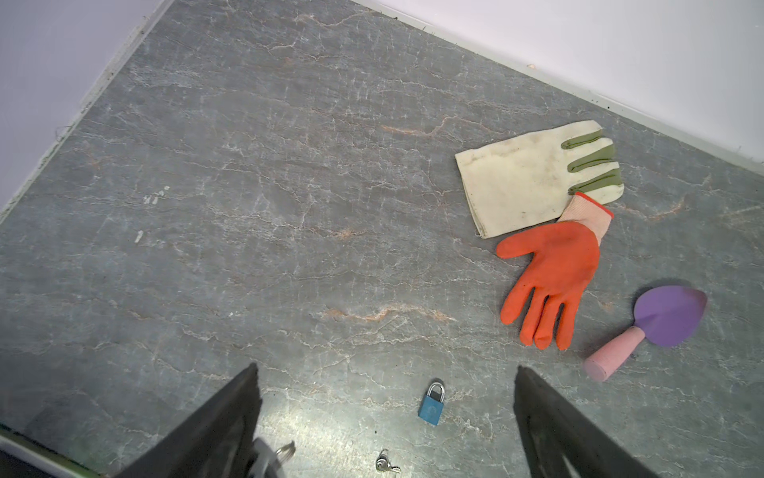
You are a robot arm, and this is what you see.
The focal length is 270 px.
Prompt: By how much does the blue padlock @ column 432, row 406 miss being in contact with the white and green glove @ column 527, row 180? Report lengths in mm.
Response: 189 millimetres

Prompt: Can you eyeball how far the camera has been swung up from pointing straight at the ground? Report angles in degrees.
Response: 12 deg

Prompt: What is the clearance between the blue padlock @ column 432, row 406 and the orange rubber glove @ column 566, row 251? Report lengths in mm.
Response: 109 millimetres

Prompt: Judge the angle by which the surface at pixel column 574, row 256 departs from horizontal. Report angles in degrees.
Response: 6 deg

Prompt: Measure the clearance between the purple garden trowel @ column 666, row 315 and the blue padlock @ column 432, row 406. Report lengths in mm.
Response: 173 millimetres

